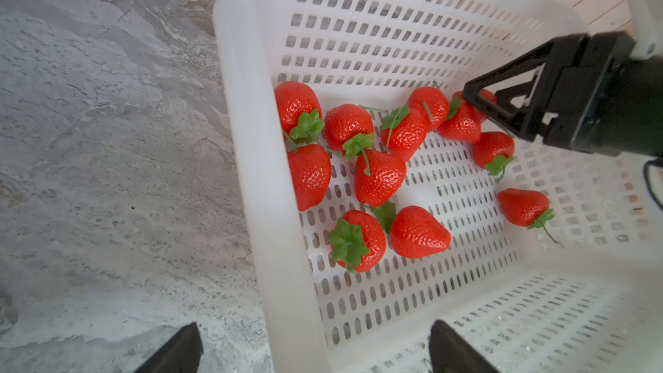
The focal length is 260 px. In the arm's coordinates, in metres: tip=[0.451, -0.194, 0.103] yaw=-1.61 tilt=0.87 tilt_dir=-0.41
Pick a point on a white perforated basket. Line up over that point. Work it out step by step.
White perforated basket: pixel (256, 152)
Spot straight below the gripper: (314, 333)
Offset right in the picture: about -0.029 m
Offset up in the picture: about 0.055 m
Picture right, in the arm's axes = (cos(yaw), sin(yaw)) = (cos(-1.61), sin(-1.61)) = (-0.039, -0.999)
Picture up, in the arm's axes = (-sin(yaw), cos(yaw)) = (0.999, -0.039)
Move = offset right * picture right + offset up * picture up = -0.029 * (-0.039, -0.999) + 0.055 * (0.999, -0.039) = (0.056, 0.027) m
Goal = tip + move = (0.451, -0.194) + (0.056, 0.027) = (0.507, -0.167) m
Length of the move = sqrt(0.056^2 + 0.027^2) = 0.062 m
Lined up before moving (within 0.02 m)? 0.062 >= 0.02, so no
